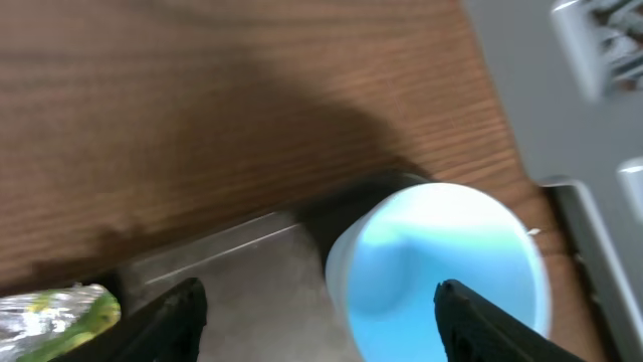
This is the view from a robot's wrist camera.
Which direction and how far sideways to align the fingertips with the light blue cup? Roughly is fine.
right 5 centimeters

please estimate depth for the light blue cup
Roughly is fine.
19 centimeters

